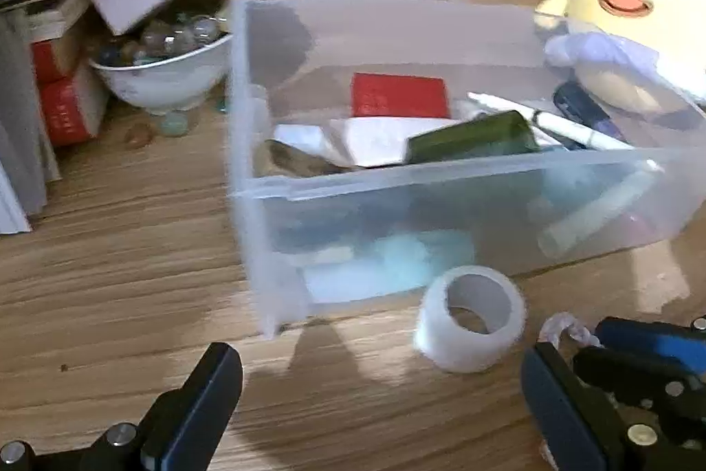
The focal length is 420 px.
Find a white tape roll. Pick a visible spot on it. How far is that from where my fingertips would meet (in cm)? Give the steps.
Where the fingertips would meet: pixel (381, 347), depth ≈ 13.1 cm
White tape roll: pixel (487, 293), depth ≈ 16.3 cm
Ahead = object depth − fingertip depth = 16.3 − 13.1 = 3.2 cm
Right of the fingertips ≈ 4.2 cm
Down from the fingertips ≈ -1.3 cm
Total distance = √(ahead² + right² + down²) = √(3.2² + 4.2² + (-1.3)²) = 5.4 cm
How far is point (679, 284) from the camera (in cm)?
20.0
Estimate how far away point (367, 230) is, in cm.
12.9
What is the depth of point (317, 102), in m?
0.262
